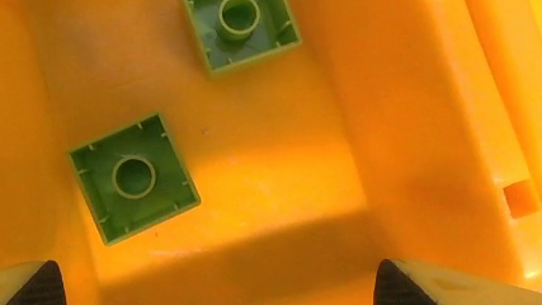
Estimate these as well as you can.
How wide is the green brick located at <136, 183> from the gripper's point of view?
3.0 cm.

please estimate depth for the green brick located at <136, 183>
15.3 cm.

